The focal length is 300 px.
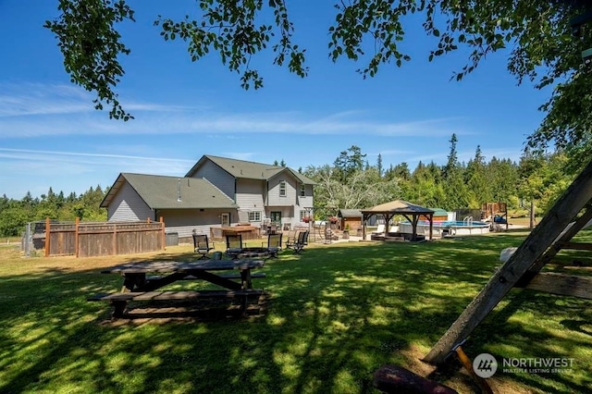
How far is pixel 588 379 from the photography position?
10.4 feet

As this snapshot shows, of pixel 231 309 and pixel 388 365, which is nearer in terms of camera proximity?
pixel 388 365

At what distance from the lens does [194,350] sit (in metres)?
4.22

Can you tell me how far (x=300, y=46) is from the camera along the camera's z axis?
597 cm

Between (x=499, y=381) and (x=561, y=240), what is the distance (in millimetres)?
2071

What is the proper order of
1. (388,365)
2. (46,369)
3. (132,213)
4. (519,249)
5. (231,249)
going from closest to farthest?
(388,365)
(519,249)
(46,369)
(231,249)
(132,213)

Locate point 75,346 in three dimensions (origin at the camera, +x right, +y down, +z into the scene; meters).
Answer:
(-3.30, 2.24, 4.46)

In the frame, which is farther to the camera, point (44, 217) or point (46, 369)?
point (44, 217)

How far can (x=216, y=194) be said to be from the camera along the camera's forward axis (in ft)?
98.9

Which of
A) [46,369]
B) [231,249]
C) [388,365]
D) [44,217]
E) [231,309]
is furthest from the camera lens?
[44,217]

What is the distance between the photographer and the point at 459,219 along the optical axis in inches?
1593

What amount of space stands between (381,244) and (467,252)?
720 centimetres

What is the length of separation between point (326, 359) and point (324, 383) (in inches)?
20.4

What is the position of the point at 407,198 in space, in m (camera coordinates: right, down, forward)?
(19.96, 0.25, 53.41)

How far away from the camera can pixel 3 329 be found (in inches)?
203

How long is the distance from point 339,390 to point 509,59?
10.9 m

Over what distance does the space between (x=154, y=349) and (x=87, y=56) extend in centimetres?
524

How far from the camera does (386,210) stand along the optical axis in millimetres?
21188

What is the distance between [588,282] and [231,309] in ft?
17.0

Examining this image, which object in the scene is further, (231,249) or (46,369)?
(231,249)

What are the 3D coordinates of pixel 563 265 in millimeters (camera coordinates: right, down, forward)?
(3803, 979, 4234)

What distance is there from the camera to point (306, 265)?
10680mm

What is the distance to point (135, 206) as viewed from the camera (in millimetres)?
25500
